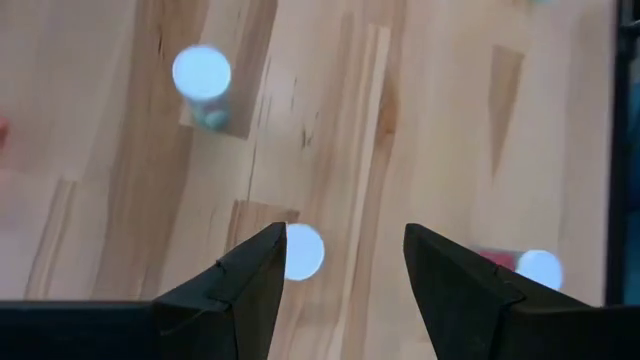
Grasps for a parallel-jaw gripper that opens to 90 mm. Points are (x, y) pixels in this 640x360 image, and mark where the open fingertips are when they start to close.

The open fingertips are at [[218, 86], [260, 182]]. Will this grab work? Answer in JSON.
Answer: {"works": false, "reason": "finger_hits_object"}

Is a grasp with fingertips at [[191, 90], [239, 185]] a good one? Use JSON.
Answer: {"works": false, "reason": "finger_hits_object"}

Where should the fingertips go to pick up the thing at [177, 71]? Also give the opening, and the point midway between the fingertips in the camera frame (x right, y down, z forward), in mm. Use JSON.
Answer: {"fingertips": [[162, 102], [249, 88]], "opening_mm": 48, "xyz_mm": [-64, -49, 180]}

